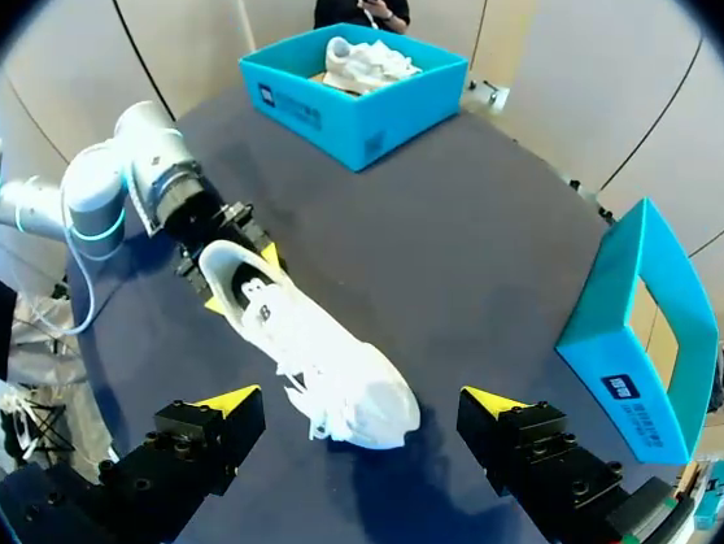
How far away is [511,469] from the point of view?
0.190 feet

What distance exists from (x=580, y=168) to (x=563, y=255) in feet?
4.749

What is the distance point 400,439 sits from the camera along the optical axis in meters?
0.232

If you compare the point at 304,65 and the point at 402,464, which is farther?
the point at 304,65

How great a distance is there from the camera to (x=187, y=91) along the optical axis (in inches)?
40.29

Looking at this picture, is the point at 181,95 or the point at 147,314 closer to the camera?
the point at 147,314

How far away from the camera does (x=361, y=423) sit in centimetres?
23.3

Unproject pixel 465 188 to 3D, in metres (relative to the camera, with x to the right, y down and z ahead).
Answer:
(0.170, -0.140, 0.417)

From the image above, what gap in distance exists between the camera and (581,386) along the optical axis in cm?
28.3

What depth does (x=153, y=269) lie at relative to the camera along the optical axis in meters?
0.375

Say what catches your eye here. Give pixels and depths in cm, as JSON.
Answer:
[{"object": "whole shoe", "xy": [306, 349], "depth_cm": 23.9}]

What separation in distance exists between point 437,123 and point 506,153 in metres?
0.151

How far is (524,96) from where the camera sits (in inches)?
43.22

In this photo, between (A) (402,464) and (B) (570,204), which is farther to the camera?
(B) (570,204)

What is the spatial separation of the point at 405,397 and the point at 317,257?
21.6cm

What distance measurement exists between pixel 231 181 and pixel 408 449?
1.660 ft

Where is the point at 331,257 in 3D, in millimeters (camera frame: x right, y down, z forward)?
(-41, -20, 371)

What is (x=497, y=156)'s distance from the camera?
0.453 m
